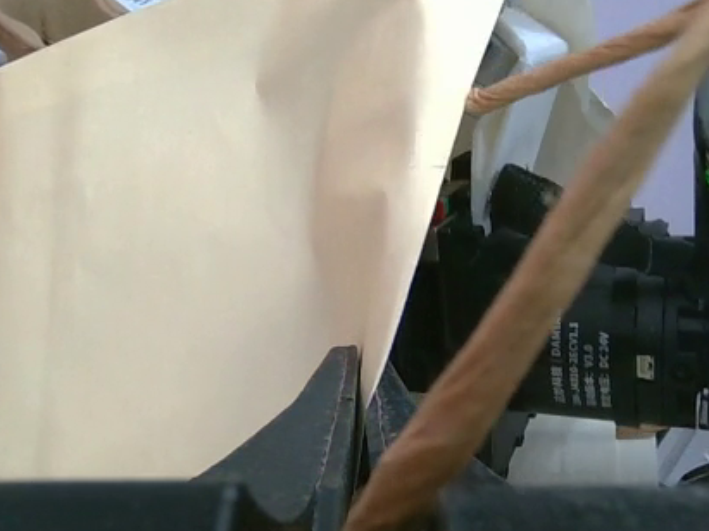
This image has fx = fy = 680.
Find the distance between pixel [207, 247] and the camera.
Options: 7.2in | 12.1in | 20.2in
7.2in
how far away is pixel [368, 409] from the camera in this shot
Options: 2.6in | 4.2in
4.2in
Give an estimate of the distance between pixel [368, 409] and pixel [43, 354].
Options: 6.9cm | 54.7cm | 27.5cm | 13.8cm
13.8cm
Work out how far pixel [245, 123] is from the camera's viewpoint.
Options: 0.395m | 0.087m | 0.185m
0.185m
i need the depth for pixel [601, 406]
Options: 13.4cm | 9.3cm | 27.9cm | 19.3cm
19.3cm
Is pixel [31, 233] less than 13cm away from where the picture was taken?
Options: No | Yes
No
